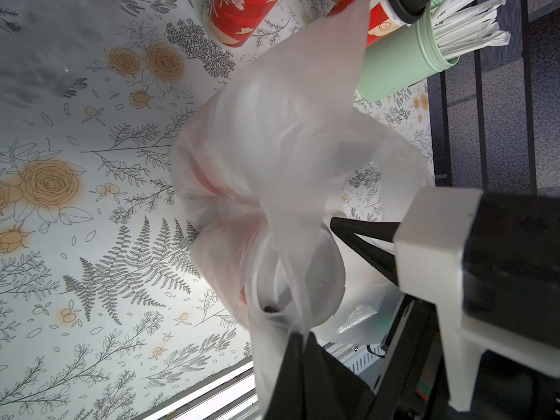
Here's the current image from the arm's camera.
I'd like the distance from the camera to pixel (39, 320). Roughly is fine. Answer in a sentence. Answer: The range from the camera to pixel (39, 320) is 0.24 metres.
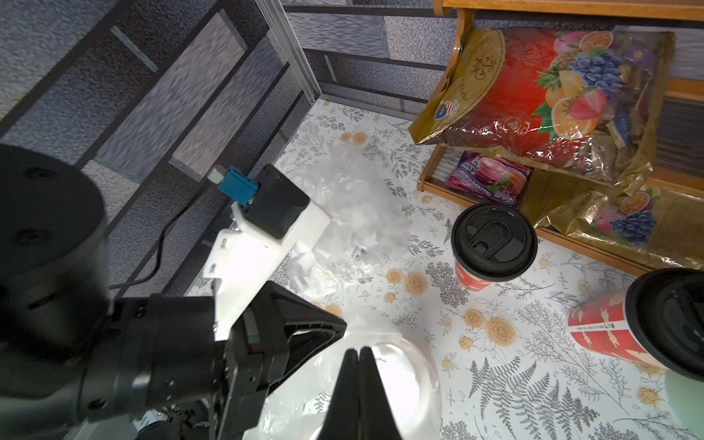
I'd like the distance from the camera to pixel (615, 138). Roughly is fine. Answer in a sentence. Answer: The range from the camera to pixel (615, 138) is 0.27 metres.
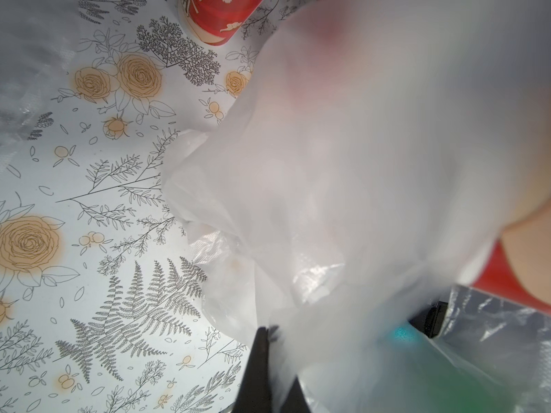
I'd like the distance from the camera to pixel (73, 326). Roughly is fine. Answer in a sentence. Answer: The range from the camera to pixel (73, 326) is 0.21 metres.
